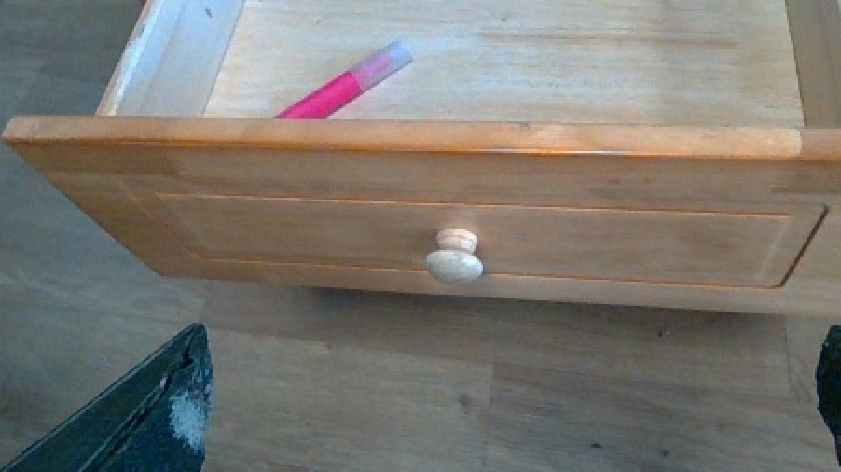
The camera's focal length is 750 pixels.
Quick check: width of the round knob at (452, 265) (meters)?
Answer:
~0.020 meters
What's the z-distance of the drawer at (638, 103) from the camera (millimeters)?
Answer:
~394 millimeters
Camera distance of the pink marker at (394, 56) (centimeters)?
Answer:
~42.2 centimeters
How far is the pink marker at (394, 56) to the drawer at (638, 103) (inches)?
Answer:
~5.4 inches
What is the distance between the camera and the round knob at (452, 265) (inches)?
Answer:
~12.4 inches
